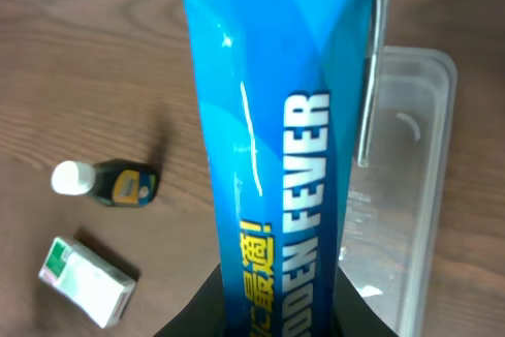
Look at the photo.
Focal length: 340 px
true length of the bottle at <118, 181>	0.111 metres
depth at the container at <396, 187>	0.308 metres
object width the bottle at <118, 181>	0.043 metres
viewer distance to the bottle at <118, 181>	0.344 metres
